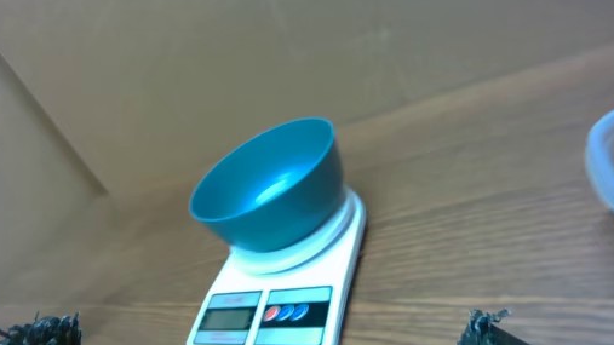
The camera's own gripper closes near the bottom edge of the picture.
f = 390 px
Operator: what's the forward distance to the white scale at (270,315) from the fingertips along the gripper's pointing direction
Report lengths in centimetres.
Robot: 19.6 cm
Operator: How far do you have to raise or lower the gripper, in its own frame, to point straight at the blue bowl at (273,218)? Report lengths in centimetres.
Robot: 8.9 cm down
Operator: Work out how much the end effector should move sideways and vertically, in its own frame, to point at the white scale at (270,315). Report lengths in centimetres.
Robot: 0.2 cm to the left, then 16.7 cm down
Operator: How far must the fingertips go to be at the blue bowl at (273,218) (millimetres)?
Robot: 245 mm
